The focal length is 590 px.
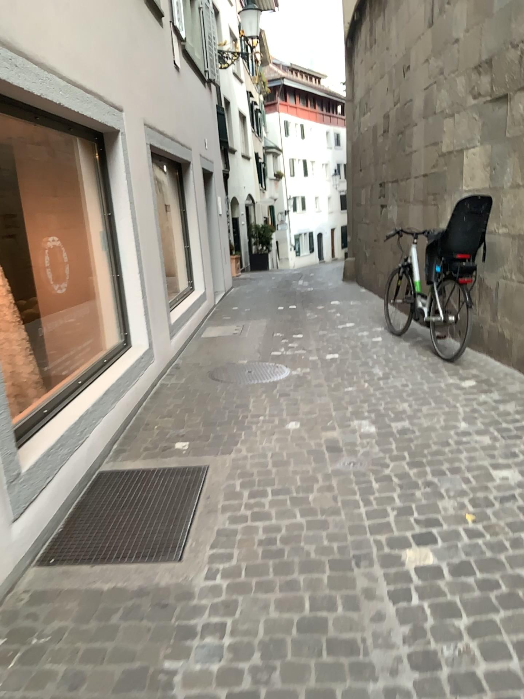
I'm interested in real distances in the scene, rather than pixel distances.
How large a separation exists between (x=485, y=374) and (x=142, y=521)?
9.47 ft

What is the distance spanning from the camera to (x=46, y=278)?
11.3 feet

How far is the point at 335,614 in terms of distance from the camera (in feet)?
6.90

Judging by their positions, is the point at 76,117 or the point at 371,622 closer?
the point at 371,622

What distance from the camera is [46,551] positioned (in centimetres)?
262

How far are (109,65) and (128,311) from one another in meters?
1.84

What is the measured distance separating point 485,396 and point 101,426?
2.55m

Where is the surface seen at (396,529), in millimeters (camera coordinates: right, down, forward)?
(580, 796, 2568)

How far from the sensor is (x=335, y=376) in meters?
4.89

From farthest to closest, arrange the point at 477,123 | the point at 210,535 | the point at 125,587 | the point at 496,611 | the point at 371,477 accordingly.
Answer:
the point at 477,123
the point at 371,477
the point at 210,535
the point at 125,587
the point at 496,611

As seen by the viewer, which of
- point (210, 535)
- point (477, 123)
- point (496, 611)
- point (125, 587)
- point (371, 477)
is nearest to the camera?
point (496, 611)

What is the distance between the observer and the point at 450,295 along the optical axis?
4848 millimetres

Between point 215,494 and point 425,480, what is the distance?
107cm

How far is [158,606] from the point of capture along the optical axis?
2.22 meters

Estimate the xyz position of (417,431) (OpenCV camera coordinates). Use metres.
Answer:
(0.94, 0.51, 3.59)

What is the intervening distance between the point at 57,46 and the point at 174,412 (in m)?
2.45

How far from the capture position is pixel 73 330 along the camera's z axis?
12.4 ft

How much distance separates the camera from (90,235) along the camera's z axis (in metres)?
4.22

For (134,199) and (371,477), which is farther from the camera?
(134,199)

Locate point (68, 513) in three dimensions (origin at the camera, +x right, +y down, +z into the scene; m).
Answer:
(-0.97, 0.83, 2.93)

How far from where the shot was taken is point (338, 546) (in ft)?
8.20

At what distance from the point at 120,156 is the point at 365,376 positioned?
260 centimetres

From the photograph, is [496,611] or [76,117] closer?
[496,611]
